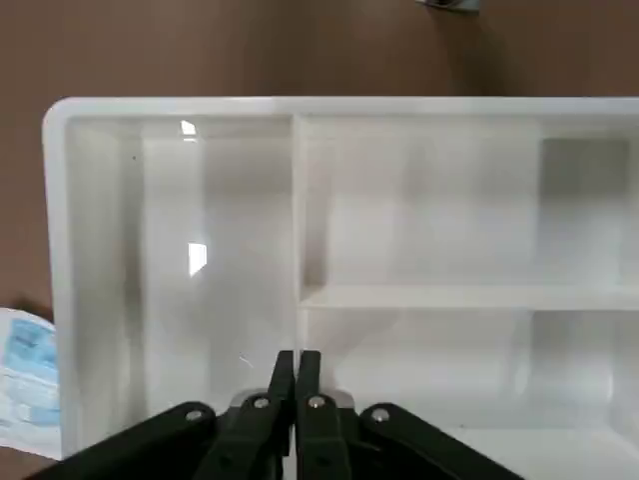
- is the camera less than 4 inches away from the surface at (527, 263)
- no
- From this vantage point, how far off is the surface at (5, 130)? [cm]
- Estimated at 38.6 centimeters.
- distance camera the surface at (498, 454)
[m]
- It's roughly 0.153 meters from the lens.
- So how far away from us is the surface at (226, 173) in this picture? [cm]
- That's 14.9 centimeters.
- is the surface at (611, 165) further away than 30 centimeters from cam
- no
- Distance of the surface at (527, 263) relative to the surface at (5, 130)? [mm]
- Estimated: 478 millimeters.
